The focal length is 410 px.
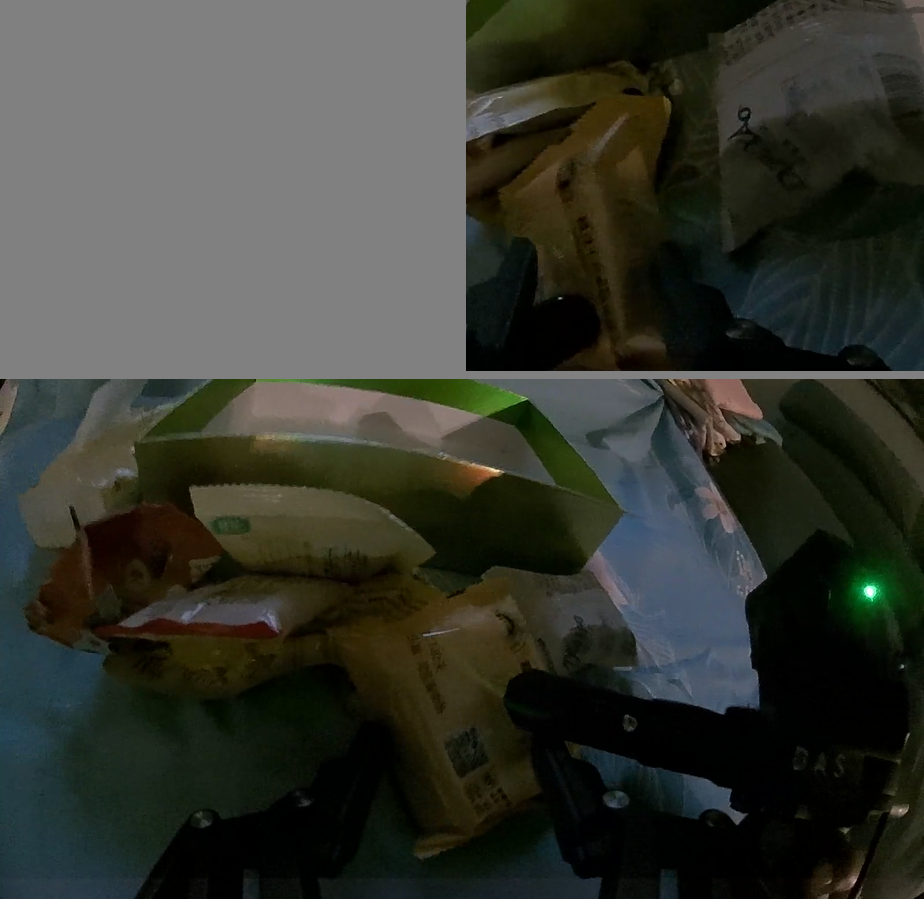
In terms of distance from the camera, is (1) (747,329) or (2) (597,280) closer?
(1) (747,329)

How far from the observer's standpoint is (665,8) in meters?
0.14

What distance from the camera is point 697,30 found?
0.500 feet

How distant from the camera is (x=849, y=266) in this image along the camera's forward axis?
96 millimetres

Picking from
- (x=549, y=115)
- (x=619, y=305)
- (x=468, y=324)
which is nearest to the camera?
(x=468, y=324)

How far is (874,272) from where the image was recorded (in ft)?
0.30

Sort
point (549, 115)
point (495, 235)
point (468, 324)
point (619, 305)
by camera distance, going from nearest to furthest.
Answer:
point (468, 324) < point (619, 305) < point (549, 115) < point (495, 235)

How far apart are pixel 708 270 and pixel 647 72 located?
9.8 cm

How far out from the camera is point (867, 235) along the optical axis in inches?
3.74

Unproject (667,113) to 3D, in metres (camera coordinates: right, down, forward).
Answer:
(-0.010, -0.027, 0.154)

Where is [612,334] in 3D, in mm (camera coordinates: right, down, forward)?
(-22, 42, 109)

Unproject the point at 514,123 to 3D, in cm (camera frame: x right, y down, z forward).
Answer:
(-7.0, -2.4, 14.8)

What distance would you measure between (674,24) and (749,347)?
0.12 m

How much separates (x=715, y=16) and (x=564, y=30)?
0.225 ft

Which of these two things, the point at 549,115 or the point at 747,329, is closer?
the point at 747,329

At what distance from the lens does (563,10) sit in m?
0.15

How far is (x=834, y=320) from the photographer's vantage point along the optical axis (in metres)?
0.09

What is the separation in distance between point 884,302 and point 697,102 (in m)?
0.10

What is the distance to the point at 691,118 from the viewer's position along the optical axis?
150 millimetres

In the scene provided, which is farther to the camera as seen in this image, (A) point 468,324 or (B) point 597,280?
(B) point 597,280

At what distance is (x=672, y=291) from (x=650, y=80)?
4.26 inches

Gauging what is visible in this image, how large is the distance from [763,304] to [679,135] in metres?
0.07

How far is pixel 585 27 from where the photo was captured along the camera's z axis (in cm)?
16.2
